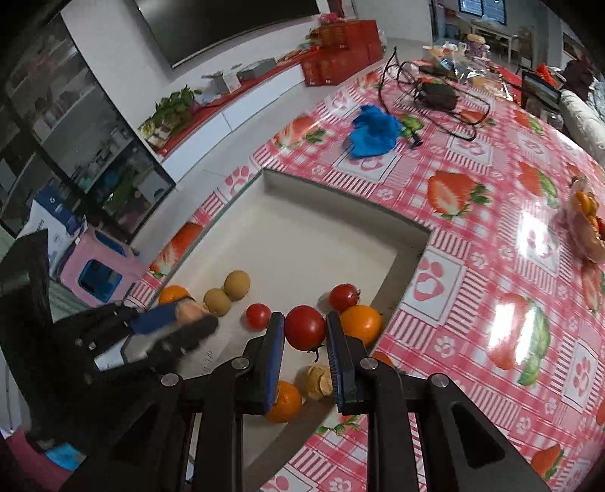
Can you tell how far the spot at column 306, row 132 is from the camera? 13.0 inches from the camera.
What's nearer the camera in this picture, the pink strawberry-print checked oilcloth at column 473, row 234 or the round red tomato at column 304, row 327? The round red tomato.
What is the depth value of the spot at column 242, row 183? 11.6 inches from the camera.
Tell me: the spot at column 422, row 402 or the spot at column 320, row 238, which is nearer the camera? It looks like the spot at column 422, row 402 is nearer.
